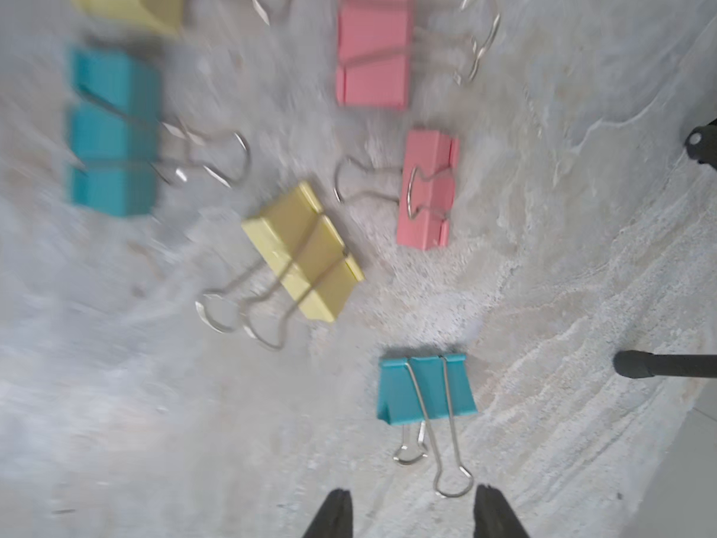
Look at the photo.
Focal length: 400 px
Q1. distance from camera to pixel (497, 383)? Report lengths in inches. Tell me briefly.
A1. 9.6 inches or so.

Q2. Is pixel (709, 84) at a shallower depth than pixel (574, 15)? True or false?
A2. false

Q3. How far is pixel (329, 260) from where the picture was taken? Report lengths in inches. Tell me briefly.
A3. I'd estimate 7.2 inches.

